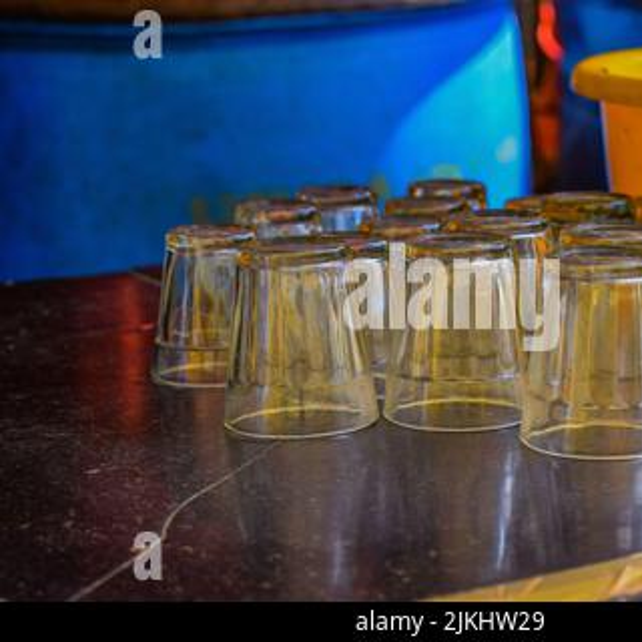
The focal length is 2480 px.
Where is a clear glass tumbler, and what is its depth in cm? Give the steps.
Location: (604, 362)
Edge pixels: (594, 458), (618, 249)
Size in the image = √((618 - 594)² + (458 - 249)²) = 210 px
Physical size ≈ 9.5 cm
Distance from the camera = focal length · physical size / size in the image = 2480 · 9.5 / 210 = 112.2 cm
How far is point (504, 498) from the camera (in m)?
1.069
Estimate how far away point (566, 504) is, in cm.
105.9
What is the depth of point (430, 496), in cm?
107.3
